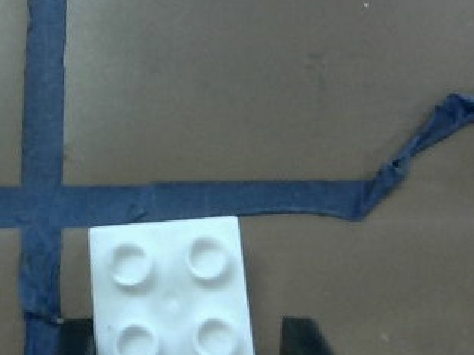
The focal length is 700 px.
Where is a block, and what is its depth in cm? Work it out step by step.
Pixel: (171, 307)
Opposite edges: (95, 308), (246, 295)
Span in the image = sqrt((246 - 95)**2 + (308 - 295)**2) = 152 px
Physical span ~ 3.2 cm
Distance from the camera = focal length * physical span / span in the image = 700 * 3.2 / 152 = 14.7 cm
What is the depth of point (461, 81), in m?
0.176
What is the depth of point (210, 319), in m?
0.144
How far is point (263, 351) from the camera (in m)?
0.160
